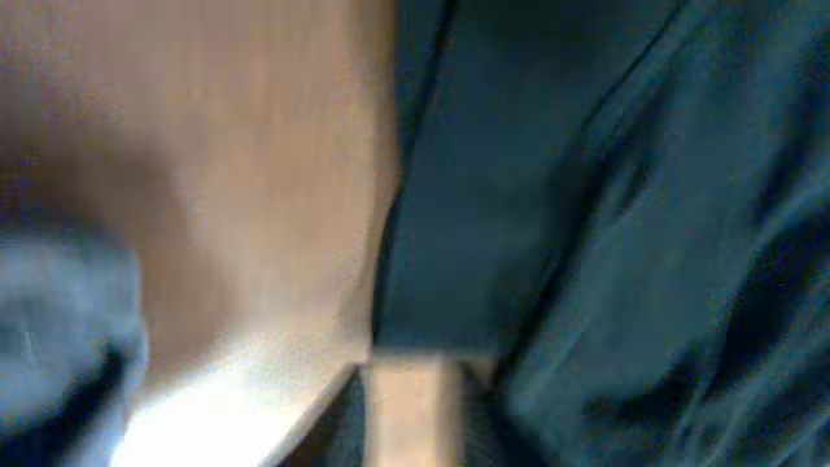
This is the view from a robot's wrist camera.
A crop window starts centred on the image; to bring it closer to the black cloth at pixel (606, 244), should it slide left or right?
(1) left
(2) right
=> (2)
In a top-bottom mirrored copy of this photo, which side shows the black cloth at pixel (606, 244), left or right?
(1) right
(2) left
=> (1)
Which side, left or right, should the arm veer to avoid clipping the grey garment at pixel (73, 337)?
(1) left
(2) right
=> (2)
